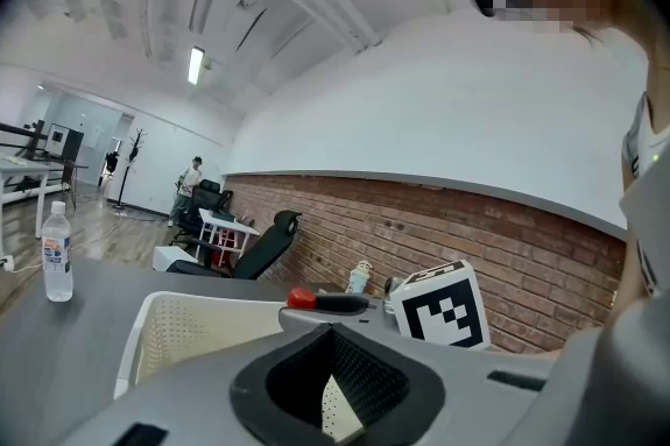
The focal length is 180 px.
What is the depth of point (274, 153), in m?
1.83
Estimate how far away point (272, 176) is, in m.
2.04
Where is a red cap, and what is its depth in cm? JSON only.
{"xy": [302, 298], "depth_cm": 19.6}
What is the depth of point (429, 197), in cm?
78.9
